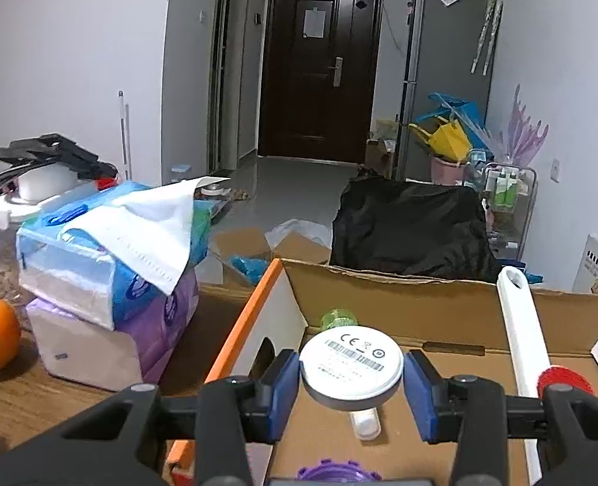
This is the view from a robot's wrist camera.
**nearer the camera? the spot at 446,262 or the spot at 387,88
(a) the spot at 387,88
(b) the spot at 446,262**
b

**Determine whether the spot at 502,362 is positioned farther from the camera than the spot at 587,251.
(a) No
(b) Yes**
a

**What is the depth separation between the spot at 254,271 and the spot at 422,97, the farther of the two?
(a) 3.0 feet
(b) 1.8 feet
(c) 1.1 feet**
a

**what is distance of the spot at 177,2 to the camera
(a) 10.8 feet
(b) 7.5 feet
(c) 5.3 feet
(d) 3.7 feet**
b

